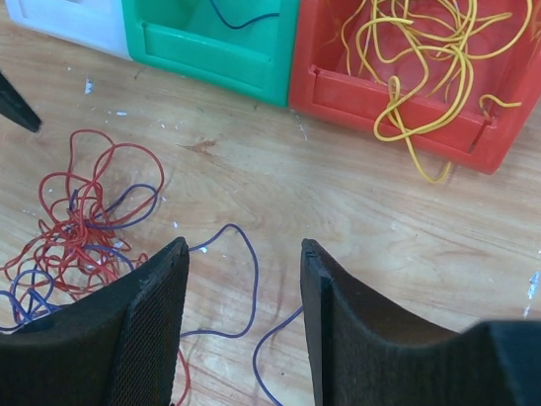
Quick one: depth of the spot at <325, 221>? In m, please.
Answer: 0.263
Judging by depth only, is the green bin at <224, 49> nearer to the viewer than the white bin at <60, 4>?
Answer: Yes.
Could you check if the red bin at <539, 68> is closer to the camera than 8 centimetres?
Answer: No.
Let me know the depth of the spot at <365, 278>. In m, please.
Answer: 0.250
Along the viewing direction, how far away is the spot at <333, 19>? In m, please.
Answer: 0.233
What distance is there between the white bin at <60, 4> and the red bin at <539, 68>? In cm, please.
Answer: 30.2
